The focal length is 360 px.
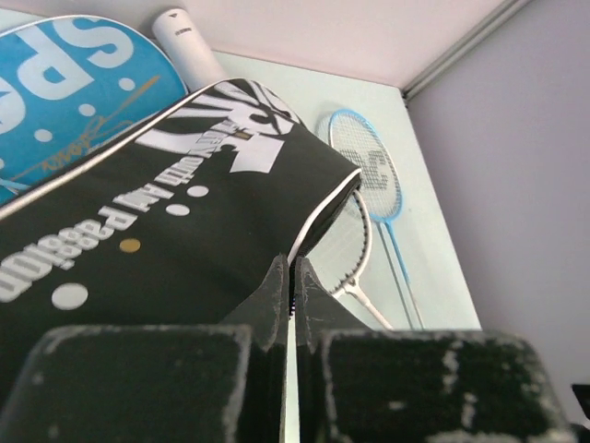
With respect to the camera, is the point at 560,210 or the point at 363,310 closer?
the point at 363,310

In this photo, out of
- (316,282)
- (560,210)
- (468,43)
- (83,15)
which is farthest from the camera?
(468,43)

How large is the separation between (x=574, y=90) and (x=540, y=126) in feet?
0.253

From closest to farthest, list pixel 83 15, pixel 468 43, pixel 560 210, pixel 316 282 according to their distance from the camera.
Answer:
pixel 316 282
pixel 83 15
pixel 560 210
pixel 468 43

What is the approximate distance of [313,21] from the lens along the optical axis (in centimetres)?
64.5

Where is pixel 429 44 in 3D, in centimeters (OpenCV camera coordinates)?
(29.2, -39.0, 79.0)

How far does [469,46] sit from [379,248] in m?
0.505

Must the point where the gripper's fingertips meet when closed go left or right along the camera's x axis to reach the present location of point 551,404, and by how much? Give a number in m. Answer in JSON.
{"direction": "right", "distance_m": 0.024}

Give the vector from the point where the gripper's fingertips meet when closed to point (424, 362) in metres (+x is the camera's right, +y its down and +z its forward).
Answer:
(0.014, -0.005, -0.116)

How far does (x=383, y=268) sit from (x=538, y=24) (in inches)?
21.91

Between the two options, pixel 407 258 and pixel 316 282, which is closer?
pixel 316 282

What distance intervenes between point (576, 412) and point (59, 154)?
0.970m

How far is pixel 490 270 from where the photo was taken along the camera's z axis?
79.7 centimetres

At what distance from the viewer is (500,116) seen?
2.497ft

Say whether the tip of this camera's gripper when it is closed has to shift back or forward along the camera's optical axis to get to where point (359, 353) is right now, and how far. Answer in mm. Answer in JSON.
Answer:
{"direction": "back", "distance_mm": 116}

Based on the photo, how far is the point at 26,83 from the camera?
0.461 metres

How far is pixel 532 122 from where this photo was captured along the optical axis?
2.325 feet

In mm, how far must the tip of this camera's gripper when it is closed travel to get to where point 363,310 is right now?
495

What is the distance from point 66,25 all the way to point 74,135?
17.1cm

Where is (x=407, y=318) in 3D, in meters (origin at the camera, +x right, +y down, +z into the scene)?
(0.203, 0.177, 0.655)

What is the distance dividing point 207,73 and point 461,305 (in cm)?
65.3

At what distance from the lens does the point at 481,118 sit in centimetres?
79.4

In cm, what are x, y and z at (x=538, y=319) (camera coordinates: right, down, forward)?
(49.1, 19.9, 72.0)

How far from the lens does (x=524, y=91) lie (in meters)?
0.718

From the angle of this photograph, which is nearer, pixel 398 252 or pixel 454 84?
pixel 398 252

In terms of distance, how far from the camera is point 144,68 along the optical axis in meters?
0.544

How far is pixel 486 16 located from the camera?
746mm
